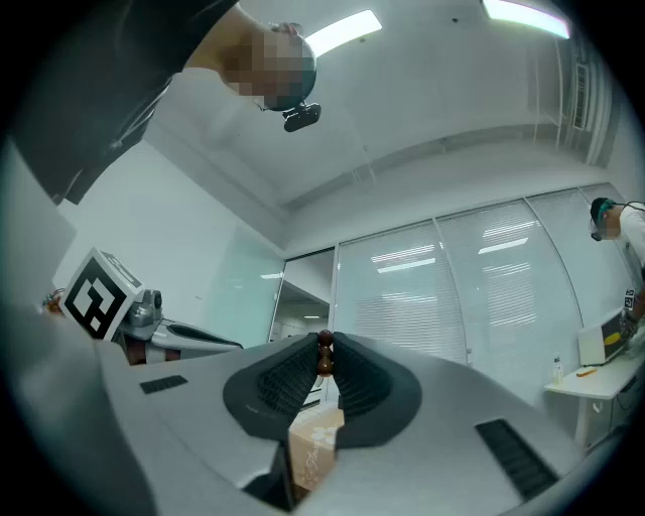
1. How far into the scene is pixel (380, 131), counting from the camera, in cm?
150.5
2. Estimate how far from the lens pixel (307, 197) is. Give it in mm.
2586
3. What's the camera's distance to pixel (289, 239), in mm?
2430
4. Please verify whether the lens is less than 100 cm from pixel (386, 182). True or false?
False.
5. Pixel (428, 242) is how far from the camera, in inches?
49.2
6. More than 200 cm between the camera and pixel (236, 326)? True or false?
False.
